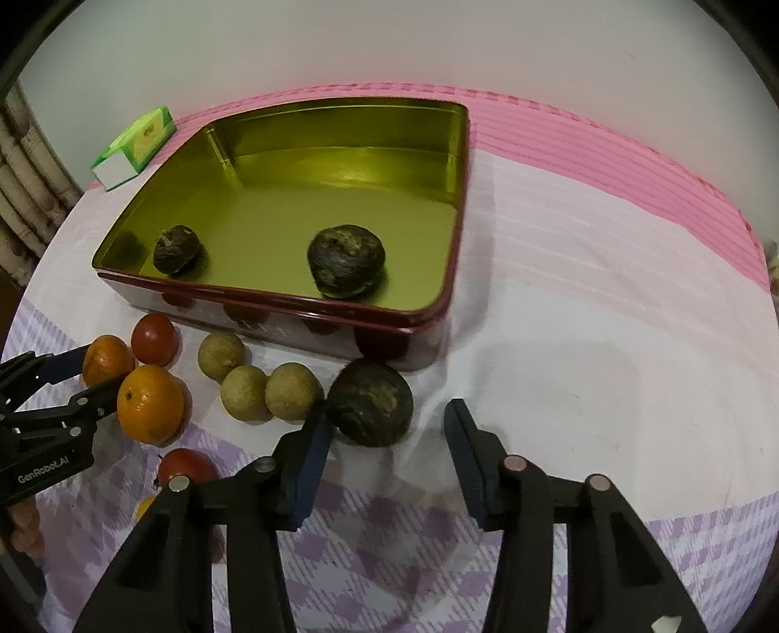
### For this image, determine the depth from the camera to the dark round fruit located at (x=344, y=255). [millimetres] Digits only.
136

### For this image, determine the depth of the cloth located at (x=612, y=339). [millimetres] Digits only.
133

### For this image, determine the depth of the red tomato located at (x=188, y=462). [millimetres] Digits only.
103

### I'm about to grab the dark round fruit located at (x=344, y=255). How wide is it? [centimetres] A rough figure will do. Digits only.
4

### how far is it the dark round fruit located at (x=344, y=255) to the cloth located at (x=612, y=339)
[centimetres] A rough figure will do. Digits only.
15

